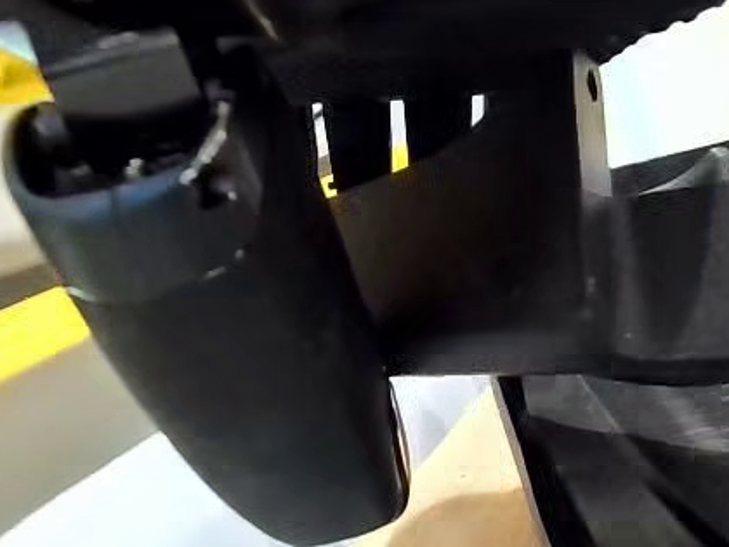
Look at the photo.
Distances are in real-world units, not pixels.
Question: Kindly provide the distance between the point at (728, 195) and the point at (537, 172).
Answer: 0.9 inches

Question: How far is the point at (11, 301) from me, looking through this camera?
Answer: 20.9 inches

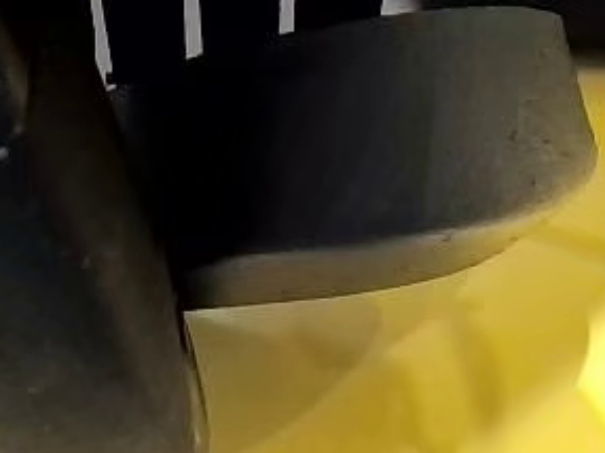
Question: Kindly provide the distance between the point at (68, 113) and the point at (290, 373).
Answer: 7.2 inches

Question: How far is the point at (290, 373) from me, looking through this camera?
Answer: 9.0 inches

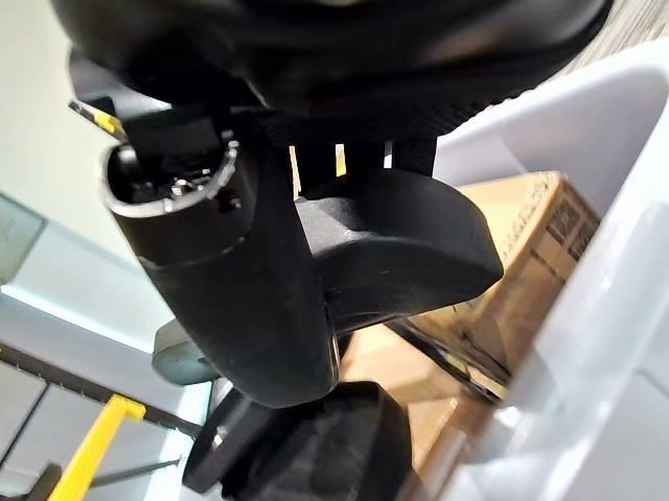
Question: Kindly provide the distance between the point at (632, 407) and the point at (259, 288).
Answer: 4.8 inches

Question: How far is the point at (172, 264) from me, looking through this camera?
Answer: 2.1 inches

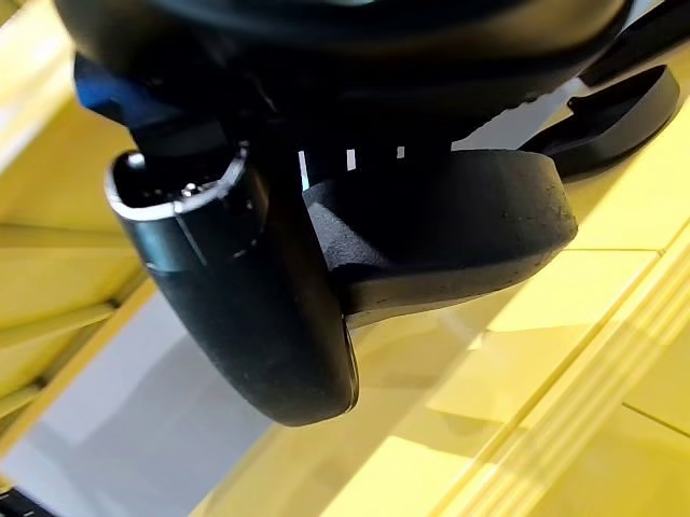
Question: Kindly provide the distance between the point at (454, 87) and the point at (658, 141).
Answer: 16.5 inches

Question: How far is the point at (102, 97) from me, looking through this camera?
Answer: 2.0 inches

